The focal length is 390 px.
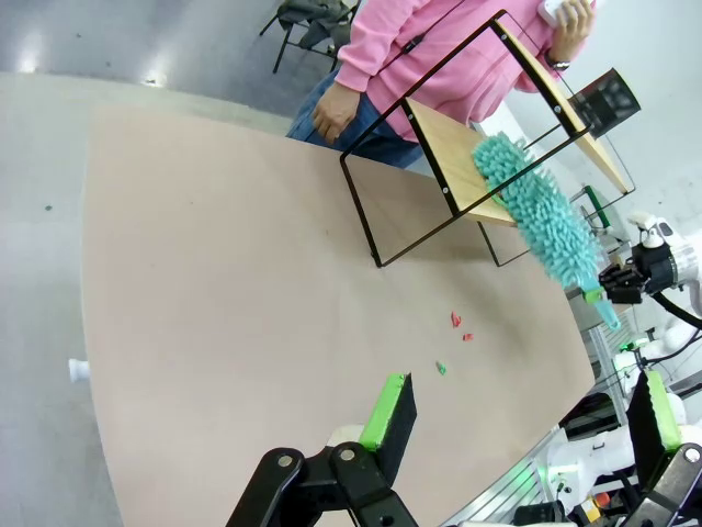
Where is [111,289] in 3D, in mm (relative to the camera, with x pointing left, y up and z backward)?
(253, -5, -350)

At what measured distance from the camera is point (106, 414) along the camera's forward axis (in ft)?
0.949

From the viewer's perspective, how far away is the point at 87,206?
36.1cm

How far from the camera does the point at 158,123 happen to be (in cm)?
50.5

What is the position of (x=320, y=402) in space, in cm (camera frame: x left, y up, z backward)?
(5.2, -16.2, -52.4)

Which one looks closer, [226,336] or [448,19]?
[226,336]

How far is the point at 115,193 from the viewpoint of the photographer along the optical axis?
399 mm

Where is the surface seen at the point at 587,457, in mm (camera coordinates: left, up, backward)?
(-562, -425, -798)

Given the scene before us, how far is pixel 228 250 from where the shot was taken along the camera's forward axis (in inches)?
20.53

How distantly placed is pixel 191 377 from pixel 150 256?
0.480 feet

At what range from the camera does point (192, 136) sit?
0.552 metres

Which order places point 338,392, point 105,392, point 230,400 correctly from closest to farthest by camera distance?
point 105,392 < point 230,400 < point 338,392

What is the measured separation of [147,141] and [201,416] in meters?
0.374

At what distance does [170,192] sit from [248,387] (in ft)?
0.890

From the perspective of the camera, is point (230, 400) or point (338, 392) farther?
point (338, 392)

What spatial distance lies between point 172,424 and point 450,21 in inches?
30.45

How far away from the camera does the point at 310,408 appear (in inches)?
19.90

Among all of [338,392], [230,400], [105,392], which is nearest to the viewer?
[105,392]

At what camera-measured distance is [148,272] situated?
1.311 feet

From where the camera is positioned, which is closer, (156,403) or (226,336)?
(156,403)

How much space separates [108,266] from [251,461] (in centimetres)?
25.9

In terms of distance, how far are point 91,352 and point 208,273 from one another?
7.71 inches

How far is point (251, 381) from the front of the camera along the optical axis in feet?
1.473
